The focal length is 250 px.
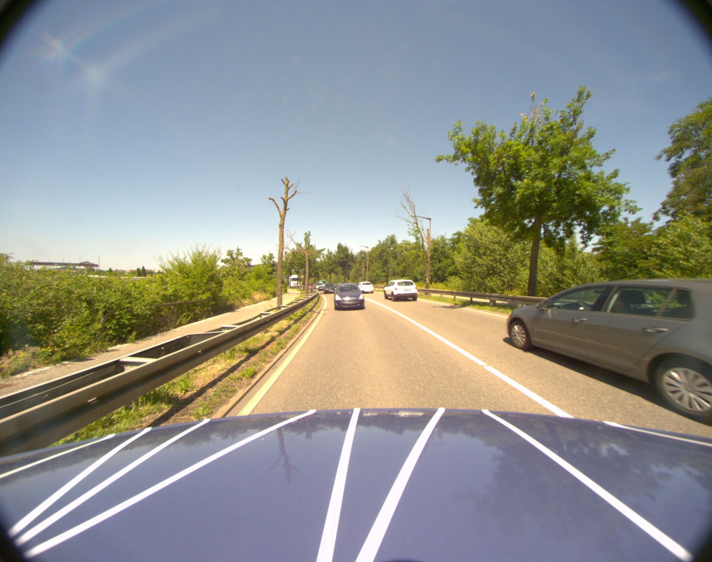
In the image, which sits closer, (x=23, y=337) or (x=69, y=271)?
(x=23, y=337)

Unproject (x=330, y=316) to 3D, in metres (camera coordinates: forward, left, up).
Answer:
(12.21, 1.30, -1.61)

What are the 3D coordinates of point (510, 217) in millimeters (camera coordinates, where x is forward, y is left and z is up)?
(10882, -6651, 2893)

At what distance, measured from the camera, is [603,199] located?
26.4ft

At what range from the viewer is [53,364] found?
4.25 m

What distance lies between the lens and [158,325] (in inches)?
275

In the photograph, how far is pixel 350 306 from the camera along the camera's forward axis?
43.0 ft

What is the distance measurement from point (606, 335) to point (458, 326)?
209 inches

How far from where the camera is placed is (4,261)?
5.22 m

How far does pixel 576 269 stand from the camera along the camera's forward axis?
14.1m

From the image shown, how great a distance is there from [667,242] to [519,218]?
7.84 metres

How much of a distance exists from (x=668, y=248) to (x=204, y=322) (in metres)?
19.8

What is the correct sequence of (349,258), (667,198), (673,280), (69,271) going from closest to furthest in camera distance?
(69,271) → (673,280) → (667,198) → (349,258)

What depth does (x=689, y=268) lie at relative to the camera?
1075 cm

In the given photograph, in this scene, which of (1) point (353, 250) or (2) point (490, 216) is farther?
(1) point (353, 250)

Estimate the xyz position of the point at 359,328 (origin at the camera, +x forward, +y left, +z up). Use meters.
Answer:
(8.65, -0.06, -1.56)

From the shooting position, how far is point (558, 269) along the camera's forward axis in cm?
1506

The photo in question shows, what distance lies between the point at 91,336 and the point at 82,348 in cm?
25

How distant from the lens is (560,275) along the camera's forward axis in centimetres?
1506

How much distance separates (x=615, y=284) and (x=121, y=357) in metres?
23.9

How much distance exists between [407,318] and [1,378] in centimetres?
1023

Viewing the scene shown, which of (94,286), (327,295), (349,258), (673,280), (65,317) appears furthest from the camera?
(349,258)

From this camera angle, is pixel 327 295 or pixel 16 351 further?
pixel 327 295
